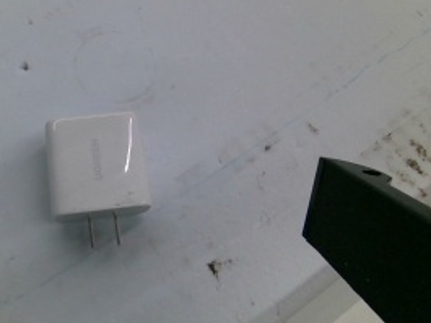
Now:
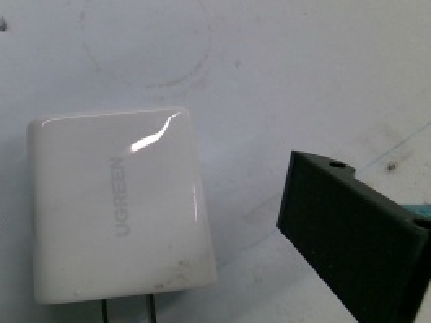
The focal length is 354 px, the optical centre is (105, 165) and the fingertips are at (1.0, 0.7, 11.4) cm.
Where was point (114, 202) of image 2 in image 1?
[93, 162]
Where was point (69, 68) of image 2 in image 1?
[68, 92]
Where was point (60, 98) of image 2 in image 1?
[63, 109]
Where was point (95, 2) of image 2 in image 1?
[83, 50]
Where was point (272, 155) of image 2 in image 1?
[194, 141]
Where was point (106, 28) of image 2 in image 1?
[90, 66]
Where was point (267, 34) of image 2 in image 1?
[192, 68]
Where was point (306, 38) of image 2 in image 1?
[217, 70]
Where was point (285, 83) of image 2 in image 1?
[203, 98]
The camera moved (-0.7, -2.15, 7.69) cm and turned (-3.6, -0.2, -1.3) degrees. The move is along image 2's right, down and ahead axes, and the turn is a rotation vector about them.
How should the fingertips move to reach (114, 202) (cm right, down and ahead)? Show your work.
In image 1: (93, 162)
Lens distortion: small
With the camera's turn undone = (93, 162) rotated by (3.6, 0.2, 1.3) degrees = (95, 139)
Parallax in y = 139 - 202 = -63 px
Pixels from centre = 139 - 165 = -26 px
Depth = (focal length · move down - pixels from centre · move ahead) / parallax = (354 · (-2.15) - (-26) · 7.69) / (-63) = (-761.1 - (-199.94)) / (-63) = -561.16 / (-63) = 8.9 cm
Right of the camera = (x - centre x) · depth / focal length = (114 - 105) · 8.9 / 354 = 0.2 cm
Down from the camera = (y - centre y) · depth / focal length = (202 - 165) · 8.9 / 354 = 0.9 cm
From the fingertips = (right, down, depth) - fingertips = (0.2, 0.9, 8.9) - (1.0, 0.7, 11.4) = (-0.8, 0.2, -2.5) cm
Between the fingers? yes
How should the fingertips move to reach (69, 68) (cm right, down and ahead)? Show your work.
In image 1: (68, 92)
Lens distortion: small
With the camera's turn undone = (68, 92) rotated by (3.6, 0.2, 1.3) degrees = (71, 68)
Parallax in x = 71 - 69 = 2 px, too small to triangulate
Depth ≈ 12.9 cm
Right of the camera = (x - centre x) · depth / focal length = (69 - 105) · 12.9 / 354 = -1.3 cm
Down from the camera = (y - centre y) · depth / focal length = (68 - 165) · 12.9 / 354 = -3.5 cm
From the fingertips = (right, down, depth) - fingertips = (-1.3, -3.5, 12.9) - (1.0, 0.7, 11.4) = (-2.3, -4.2, 1.5) cm
Between the fingers? no
